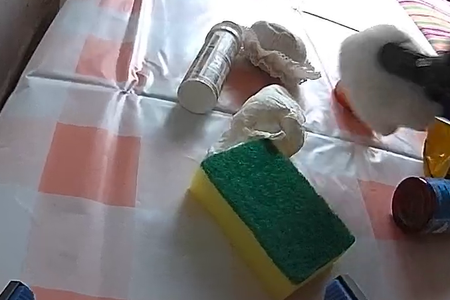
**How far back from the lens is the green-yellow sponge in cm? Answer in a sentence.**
The distance between the lens and the green-yellow sponge is 21.9 cm.

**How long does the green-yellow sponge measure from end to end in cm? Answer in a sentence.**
The maximum extent of the green-yellow sponge is roughly 8.7 cm.

